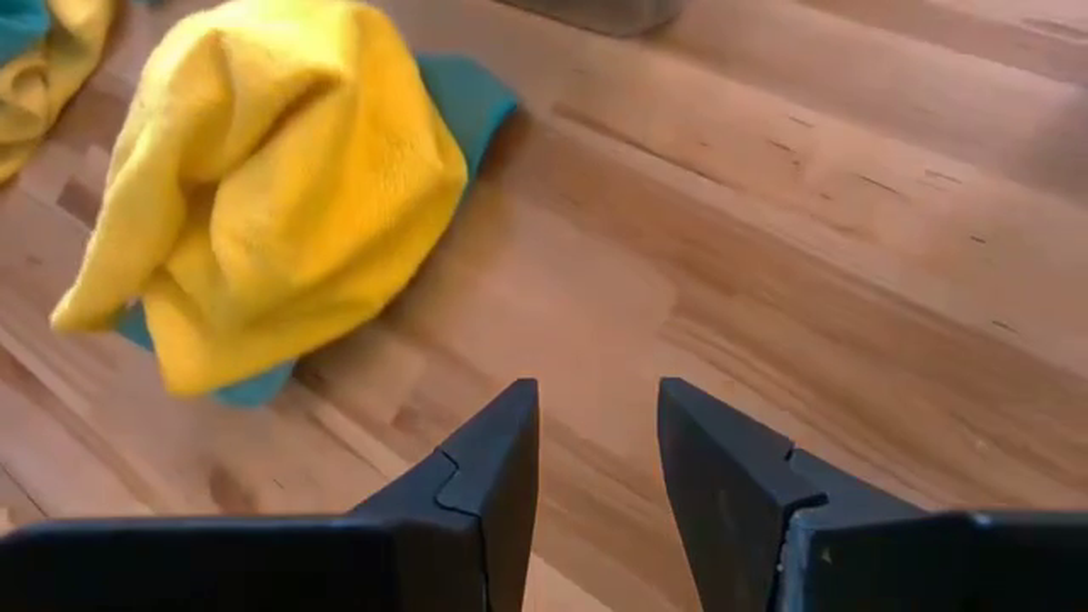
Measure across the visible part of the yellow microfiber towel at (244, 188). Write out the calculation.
True size ≈ 13.5 cm
Edge pixels: (117, 140), (424, 256)
Size in pixels = √((424 − 117)² + (256 − 140)²) = 328 px
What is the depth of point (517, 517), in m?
0.077
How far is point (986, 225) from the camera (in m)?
0.211
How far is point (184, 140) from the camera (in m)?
0.208
